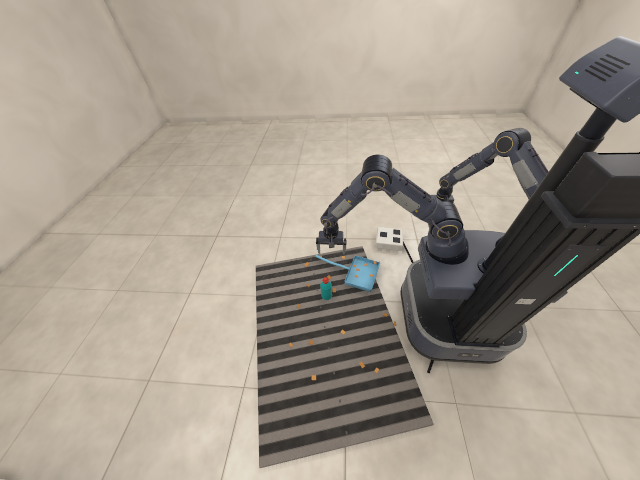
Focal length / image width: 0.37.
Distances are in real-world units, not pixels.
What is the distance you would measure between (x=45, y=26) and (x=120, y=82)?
2.300 ft

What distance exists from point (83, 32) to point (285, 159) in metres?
2.189

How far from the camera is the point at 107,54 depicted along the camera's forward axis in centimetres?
261.6

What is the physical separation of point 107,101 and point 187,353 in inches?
111.80

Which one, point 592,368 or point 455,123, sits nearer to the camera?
point 592,368

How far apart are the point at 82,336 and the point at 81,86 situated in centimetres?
235.7

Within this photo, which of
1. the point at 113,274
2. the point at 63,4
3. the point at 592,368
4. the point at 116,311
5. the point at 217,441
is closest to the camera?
the point at 217,441

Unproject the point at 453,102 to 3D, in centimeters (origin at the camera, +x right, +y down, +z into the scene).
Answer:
(160.1, -164.9, 302.1)

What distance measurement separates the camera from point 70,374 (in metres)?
1.329

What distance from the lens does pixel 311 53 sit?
9.075ft

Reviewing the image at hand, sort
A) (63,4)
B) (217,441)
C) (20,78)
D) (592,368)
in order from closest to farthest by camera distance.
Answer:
(217,441)
(592,368)
(20,78)
(63,4)

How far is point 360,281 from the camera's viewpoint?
1589 mm

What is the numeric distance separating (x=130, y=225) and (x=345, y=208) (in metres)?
2.028

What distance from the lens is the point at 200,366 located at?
4.322 ft

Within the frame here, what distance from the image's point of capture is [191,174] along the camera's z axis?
2.559 metres

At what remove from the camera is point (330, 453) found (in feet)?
3.465

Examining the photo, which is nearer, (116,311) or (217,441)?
(217,441)

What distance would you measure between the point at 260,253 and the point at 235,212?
0.539m

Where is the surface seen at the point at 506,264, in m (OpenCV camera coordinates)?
(0.563, 0.074, 0.761)

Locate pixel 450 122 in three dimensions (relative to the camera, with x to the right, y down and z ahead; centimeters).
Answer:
(154.8, -139.4, 298.8)

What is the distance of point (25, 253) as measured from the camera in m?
1.946

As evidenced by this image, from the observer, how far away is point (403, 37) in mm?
2604

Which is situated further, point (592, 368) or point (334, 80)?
point (334, 80)
